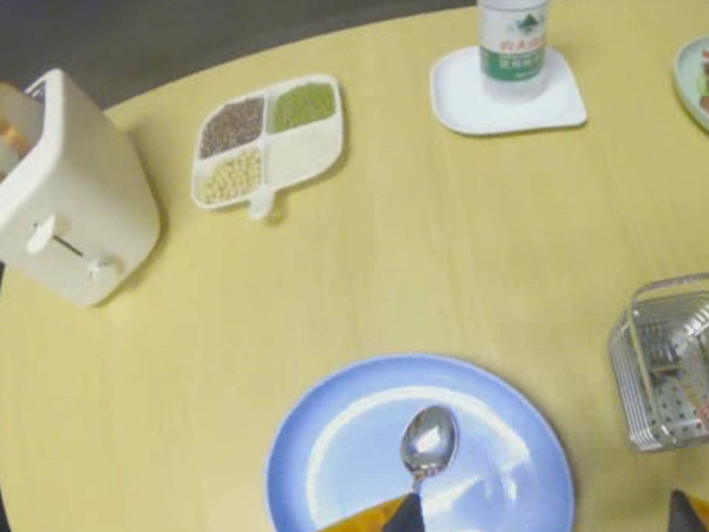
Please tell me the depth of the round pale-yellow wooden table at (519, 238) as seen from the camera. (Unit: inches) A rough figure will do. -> The depth is 15 in.
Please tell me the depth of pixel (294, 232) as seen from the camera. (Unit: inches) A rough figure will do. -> The depth is 18 in.
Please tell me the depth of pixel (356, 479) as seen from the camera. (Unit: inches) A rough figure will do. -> The depth is 13 in.
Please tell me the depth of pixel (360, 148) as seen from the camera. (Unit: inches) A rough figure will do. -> The depth is 19 in.
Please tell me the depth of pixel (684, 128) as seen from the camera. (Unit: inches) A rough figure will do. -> The depth is 16 in.
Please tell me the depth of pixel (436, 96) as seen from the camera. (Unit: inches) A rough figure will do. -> The depth is 19 in.
